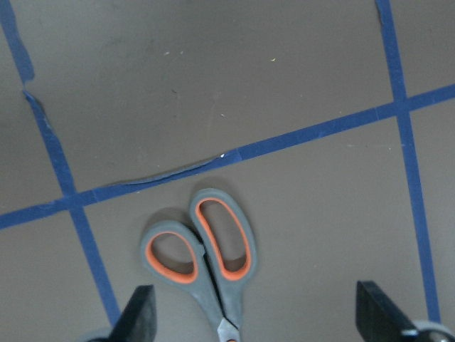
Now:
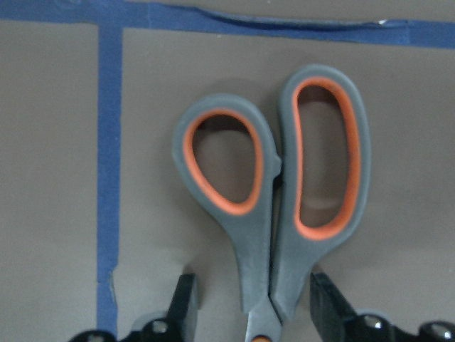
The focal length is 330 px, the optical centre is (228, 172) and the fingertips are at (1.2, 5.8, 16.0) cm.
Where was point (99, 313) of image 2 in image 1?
out of view
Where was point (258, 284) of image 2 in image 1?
[216, 314]
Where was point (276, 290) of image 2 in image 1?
[227, 313]
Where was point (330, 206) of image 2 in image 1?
[240, 256]
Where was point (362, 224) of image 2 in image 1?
[261, 260]
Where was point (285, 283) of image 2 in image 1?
[231, 307]
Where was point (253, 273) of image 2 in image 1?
[211, 309]
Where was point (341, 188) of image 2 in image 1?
[241, 245]
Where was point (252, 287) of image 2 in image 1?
[214, 317]
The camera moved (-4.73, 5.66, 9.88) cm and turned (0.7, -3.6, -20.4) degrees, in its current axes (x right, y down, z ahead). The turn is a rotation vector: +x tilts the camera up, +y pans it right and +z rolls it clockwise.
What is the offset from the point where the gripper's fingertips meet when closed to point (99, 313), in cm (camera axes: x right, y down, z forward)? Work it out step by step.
Match in image 1: out of view, so can't triangulate
Depth by eye ≈ 15.6 cm
Right of the camera = (x - centre x) × depth / focal length = (99 - 228) × 15.6 / 330 = -6.1 cm
Down from the camera = (y - centre y) × depth / focal length = (313 - 172) × 15.6 / 330 = 6.7 cm
From the fingertips = (right, down, depth) - fingertips = (-6.1, 6.7, 15.6) - (1.2, 5.8, 16.0) = (-7.3, 0.9, -0.4) cm
Between the fingers? no
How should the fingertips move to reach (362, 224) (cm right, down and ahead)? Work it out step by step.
Match in image 1: (261, 260)
Lens distortion: small
With the camera's turn undone = (261, 260) rotated by (-0.7, 3.6, 20.4) degrees = (248, 274)
Parallax in x = 248 - 362 = -114 px
Pixels from centre = 248 - 228 = 20 px
Depth = (focal length × move right - pixels from centre × move ahead) / parallax = (330 × (-4.73) - 20 × 9.88) / (-114) = (-1560.9 - 197.6) / (-114) = -1758.5 / (-114) = 15.4 cm
Right of the camera = (x - centre x) × depth / focal length = (362 - 228) × 15.4 / 330 = 6.3 cm
Down from the camera = (y - centre y) × depth / focal length = (224 - 172) × 15.4 / 330 = 2.4 cm
From the fingertips = (right, down, depth) - fingertips = (6.3, 2.4, 15.4) - (1.2, 5.8, 16.0) = (5.1, -3.4, -0.6) cm
Between the fingers? no
